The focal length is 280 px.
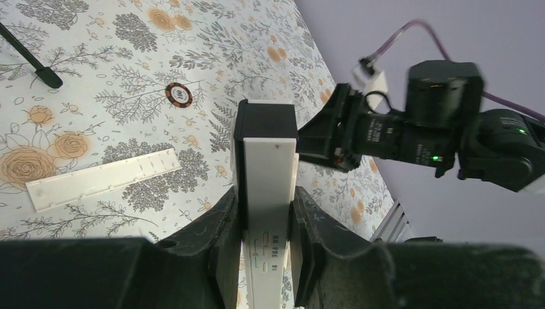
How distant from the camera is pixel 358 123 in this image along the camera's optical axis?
355 millimetres

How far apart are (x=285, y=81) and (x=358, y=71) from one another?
24.7 centimetres

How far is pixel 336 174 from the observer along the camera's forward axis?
0.625 metres

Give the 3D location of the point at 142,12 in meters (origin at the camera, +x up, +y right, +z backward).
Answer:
(0.216, -0.195, -0.408)

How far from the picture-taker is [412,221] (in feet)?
2.642

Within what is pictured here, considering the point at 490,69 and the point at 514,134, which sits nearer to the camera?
the point at 514,134

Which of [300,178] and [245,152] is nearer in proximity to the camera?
[245,152]

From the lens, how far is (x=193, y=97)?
415 mm

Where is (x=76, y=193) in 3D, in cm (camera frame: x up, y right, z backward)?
(-3.5, -19.2, -26.7)

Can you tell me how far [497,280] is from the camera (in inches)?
1.24

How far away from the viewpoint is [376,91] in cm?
37.2

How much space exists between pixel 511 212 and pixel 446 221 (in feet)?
0.466

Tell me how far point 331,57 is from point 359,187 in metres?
0.401

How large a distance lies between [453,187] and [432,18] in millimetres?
427

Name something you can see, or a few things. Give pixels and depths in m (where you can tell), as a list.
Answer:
- brown ring-shaped chip (178,95)
- flat white strip (103,180): 0.287 m
- remote control (268,174): 0.103 m

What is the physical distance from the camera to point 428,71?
0.283 metres

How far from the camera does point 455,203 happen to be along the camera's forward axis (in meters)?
0.727

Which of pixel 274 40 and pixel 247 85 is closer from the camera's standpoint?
pixel 247 85
